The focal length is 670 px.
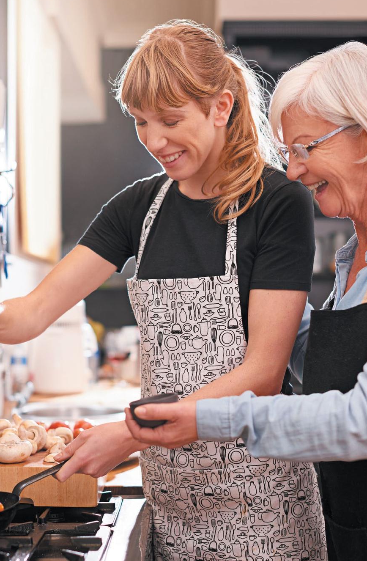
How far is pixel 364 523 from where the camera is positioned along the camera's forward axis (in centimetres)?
97

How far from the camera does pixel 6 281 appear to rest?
2538 mm

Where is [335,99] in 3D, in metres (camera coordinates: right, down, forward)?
(0.23, -0.27, 1.01)

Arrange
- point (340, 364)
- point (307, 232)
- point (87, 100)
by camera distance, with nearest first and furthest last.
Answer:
point (340, 364) → point (307, 232) → point (87, 100)

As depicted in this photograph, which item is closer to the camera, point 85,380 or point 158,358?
point 158,358

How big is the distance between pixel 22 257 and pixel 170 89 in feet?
6.25

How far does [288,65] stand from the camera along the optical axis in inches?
157

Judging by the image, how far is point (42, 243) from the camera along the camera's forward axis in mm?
3190

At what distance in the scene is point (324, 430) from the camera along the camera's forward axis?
84cm

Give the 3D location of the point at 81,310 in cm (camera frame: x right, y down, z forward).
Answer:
(-43, 13, 286)

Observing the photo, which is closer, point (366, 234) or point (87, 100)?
point (366, 234)

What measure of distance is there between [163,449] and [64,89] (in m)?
3.78

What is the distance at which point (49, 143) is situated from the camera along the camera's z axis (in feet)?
11.5

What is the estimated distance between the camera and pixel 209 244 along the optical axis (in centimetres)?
125

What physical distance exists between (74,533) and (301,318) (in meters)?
0.52

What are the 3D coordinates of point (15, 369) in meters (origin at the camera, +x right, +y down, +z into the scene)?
(-0.63, 0.33, 2.50)

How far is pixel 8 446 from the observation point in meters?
1.12

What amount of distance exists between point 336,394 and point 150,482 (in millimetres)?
527

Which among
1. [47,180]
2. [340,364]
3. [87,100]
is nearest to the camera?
[340,364]

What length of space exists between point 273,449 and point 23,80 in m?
2.42

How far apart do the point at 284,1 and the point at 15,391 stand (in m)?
2.62

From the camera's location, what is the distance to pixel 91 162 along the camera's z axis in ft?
15.7

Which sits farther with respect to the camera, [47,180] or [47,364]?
[47,180]
